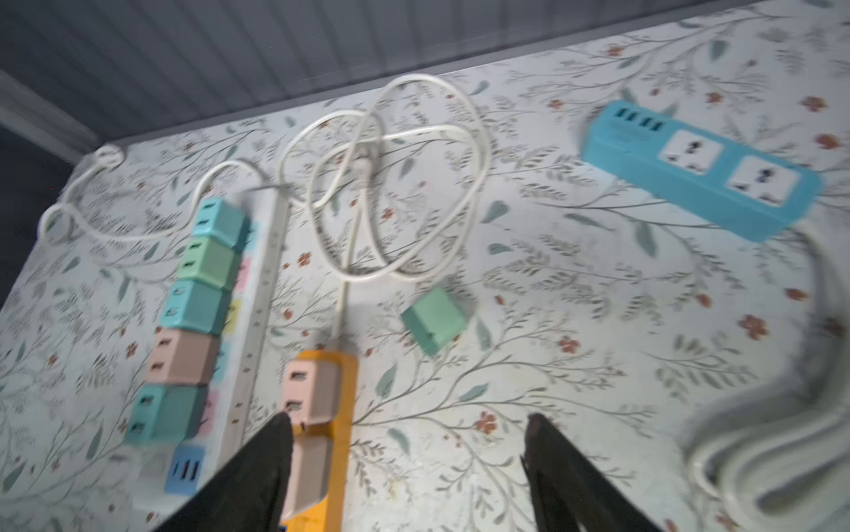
Prompt: Always grabbing the leftmost remaining item in view, which of the blue power strip near column 727, row 181 or the mint green plug near column 435, row 320 gets picked second?
Response: the blue power strip

Prompt: If you cut out the mint green plug near column 435, row 320 and the blue power strip near column 727, row 181 and pasted them in a row reversing their left-to-right order, which would be leftmost, the mint green plug near column 435, row 320 or the blue power strip near column 727, row 181?
Response: the blue power strip

